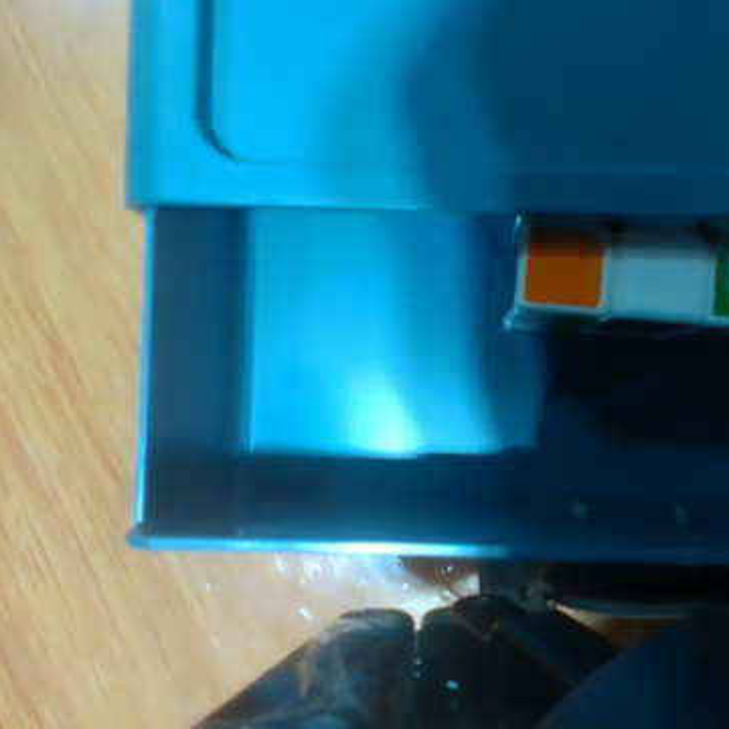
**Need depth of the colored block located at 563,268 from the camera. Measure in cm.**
19.2

